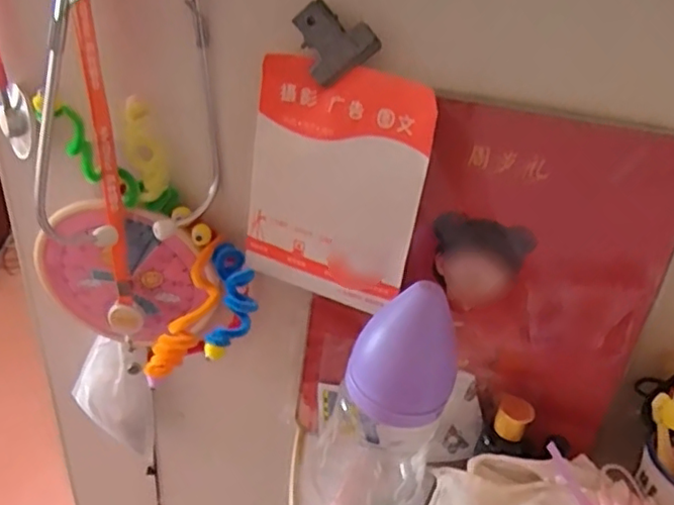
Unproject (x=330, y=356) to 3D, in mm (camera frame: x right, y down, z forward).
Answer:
(-4, 69, 423)

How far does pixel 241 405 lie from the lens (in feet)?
2.245

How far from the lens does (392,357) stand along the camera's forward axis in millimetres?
338

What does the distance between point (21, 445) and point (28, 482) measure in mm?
177

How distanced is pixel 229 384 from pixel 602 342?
1.335ft

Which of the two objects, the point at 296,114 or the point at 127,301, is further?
the point at 127,301

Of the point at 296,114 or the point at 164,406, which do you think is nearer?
the point at 296,114

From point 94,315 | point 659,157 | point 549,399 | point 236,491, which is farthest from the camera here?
point 236,491

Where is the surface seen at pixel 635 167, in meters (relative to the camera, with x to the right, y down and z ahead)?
(0.155, -0.044, 0.330)

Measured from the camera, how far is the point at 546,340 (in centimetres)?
38.6

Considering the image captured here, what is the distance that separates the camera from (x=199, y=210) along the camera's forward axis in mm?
409

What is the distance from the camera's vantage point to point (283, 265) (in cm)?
40.3

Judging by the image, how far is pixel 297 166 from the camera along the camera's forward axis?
0.374 metres

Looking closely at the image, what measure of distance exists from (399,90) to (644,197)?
0.463 feet

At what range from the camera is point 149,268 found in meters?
0.441

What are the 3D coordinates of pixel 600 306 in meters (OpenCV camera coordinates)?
(0.153, 0.031, 0.370)

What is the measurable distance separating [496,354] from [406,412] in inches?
3.46

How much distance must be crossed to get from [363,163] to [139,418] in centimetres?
29.7

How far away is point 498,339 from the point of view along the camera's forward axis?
39.4 cm

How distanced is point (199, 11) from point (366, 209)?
14.2 cm

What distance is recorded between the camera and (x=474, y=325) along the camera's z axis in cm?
39.2

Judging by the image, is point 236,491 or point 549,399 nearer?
point 549,399

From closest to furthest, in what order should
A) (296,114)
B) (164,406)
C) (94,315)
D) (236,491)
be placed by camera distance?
(296,114) → (94,315) → (164,406) → (236,491)
